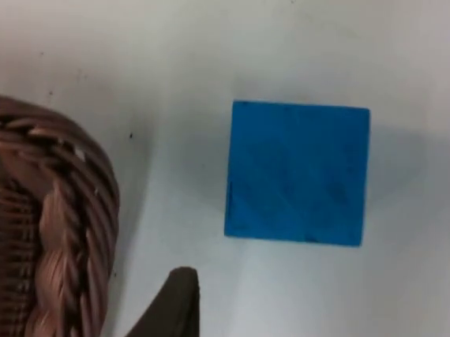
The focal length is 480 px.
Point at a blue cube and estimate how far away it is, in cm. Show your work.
Pixel: (298, 156)
Edge pixels: (229, 168), (365, 177)
Apparent size = √((365 - 229)² + (177 - 168)²) = 136 px
Actual size ≈ 4.9 cm
Distance from the camera = focal length × actual size / apparent size = 480 × 4.9 / 136 = 17.3 cm
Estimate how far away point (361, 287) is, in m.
0.221
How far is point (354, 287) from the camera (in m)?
0.221
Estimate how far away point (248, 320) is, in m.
0.223
